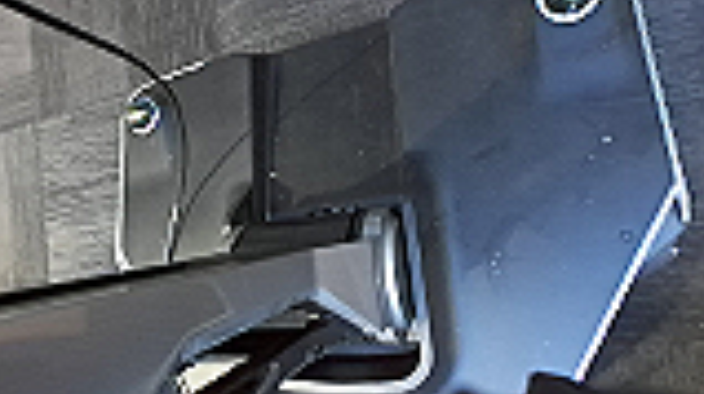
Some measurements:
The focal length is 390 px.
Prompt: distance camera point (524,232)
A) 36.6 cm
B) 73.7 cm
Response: A

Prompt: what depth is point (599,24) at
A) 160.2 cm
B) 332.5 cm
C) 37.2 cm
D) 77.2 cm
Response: C

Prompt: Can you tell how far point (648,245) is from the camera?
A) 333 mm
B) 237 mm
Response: A

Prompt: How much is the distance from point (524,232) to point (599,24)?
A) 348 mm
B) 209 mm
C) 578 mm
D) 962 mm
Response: B

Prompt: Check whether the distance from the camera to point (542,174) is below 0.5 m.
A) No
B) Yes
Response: B

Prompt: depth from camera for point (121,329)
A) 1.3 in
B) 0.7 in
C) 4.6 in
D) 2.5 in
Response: C

